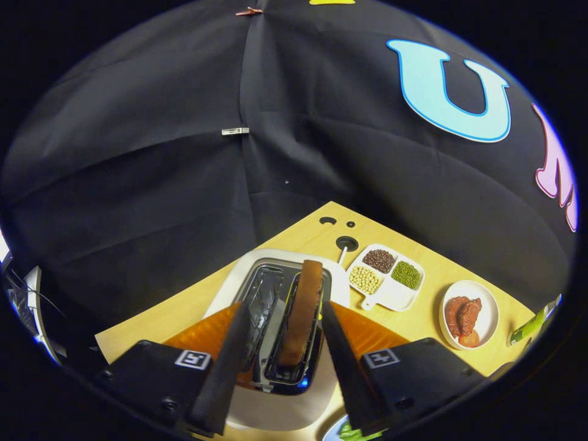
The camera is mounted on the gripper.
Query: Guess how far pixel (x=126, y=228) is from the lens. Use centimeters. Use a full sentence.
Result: The distance from the camera to pixel (x=126, y=228) is 46.4 cm.
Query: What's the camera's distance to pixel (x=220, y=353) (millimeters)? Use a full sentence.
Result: The z-distance from the camera to pixel (x=220, y=353) is 69 mm.
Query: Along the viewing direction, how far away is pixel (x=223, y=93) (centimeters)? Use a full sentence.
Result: Pixel (x=223, y=93) lies at roughly 51.7 cm from the camera.
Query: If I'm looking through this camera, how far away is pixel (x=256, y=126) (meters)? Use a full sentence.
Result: Pixel (x=256, y=126) has a depth from the camera of 0.663 m.
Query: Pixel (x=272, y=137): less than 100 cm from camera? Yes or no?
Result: yes
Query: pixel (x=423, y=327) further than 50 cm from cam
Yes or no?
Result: no
